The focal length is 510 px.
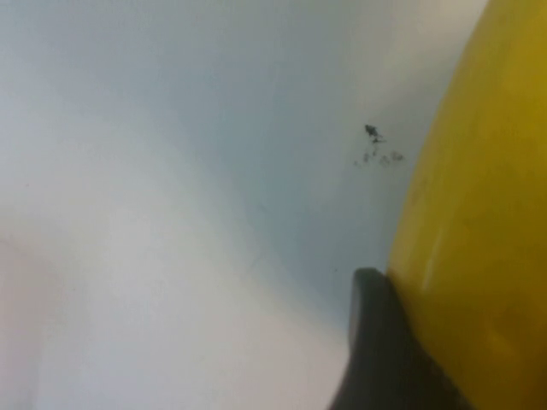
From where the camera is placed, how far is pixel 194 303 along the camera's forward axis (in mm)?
197

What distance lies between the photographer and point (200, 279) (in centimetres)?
19.5

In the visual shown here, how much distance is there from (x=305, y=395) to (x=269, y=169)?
0.284 ft

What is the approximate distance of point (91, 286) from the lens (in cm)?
20.4

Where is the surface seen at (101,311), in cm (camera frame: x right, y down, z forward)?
(-6.5, 4.0, 20.5)

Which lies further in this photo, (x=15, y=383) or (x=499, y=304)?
(x=15, y=383)

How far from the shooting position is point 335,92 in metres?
0.170

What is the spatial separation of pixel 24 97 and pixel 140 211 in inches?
2.36

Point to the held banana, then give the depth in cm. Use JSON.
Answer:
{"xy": [479, 214], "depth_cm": 9.6}

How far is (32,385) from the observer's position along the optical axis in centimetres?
22.0

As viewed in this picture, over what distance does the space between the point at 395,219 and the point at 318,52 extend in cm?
6.1

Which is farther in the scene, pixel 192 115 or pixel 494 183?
pixel 192 115

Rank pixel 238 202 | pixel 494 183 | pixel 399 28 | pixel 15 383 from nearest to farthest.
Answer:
pixel 494 183 → pixel 399 28 → pixel 238 202 → pixel 15 383

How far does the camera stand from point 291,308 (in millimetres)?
190

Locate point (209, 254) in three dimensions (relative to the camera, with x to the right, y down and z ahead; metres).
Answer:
(-0.021, 0.016, 0.192)

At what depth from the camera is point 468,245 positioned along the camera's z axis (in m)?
0.097

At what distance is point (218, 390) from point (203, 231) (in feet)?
0.210

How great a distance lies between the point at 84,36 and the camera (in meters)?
0.183
